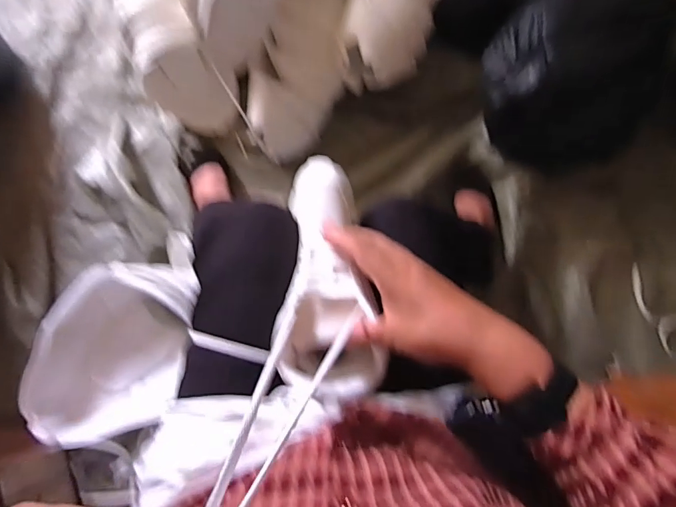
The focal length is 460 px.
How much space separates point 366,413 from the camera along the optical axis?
0.38 m

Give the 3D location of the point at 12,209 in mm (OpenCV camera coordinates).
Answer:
(-663, -90, 931)

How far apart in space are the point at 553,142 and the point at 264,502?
3.151 ft

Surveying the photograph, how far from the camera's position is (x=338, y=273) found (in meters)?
0.43

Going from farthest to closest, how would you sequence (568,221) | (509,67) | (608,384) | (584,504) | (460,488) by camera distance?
(568,221) > (608,384) > (509,67) > (584,504) > (460,488)

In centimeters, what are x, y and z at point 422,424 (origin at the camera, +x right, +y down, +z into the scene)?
(7.3, 14.7, 39.3)

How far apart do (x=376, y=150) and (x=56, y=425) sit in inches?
29.33

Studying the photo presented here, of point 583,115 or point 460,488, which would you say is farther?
point 583,115

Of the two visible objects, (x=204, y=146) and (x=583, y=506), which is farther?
(x=204, y=146)

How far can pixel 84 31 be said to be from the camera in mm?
1056

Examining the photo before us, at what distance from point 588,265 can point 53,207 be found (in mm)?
1125

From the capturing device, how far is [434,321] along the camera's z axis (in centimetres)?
36.5

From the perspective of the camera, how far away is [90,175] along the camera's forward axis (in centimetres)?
92.4

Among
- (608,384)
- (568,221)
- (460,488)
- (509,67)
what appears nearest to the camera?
(460,488)

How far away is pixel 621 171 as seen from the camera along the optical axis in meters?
0.94

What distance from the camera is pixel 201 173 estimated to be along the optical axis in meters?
0.91

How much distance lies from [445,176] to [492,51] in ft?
0.82

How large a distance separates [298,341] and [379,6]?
2.325 feet

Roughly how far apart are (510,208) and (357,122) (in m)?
0.37

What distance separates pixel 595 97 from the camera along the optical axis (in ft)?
3.16

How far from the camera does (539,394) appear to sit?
1.100 feet

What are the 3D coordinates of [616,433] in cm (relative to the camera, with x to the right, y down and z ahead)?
(19.5, 12.6, 32.0)
